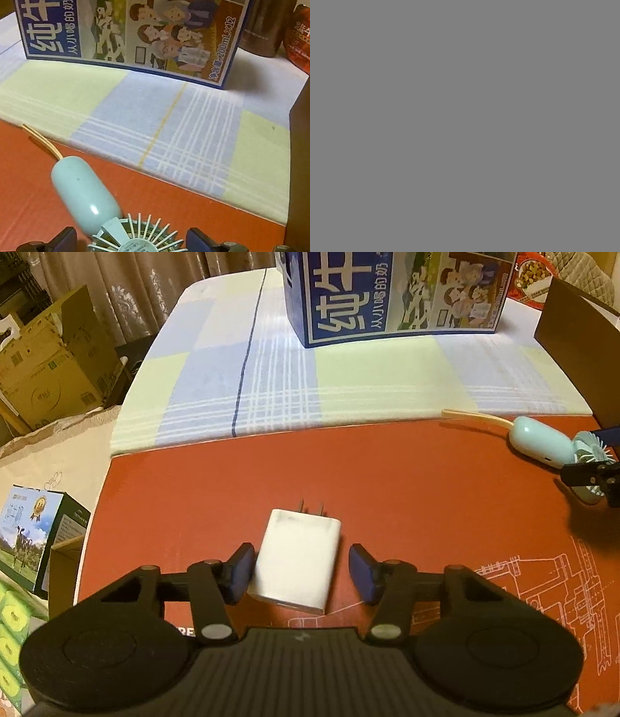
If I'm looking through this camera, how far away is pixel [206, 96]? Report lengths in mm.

It's roughly 288 millimetres from the lens.

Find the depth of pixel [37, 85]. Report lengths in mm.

Close to 272 millimetres.

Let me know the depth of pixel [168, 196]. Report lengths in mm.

I'd say 191 millimetres.

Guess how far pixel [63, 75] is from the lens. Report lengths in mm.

It's 290 millimetres away.

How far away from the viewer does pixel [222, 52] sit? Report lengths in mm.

Its depth is about 267 millimetres.

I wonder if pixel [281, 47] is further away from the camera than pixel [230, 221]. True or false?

True.

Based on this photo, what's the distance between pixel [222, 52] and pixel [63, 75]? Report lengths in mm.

That's roughly 193 millimetres.

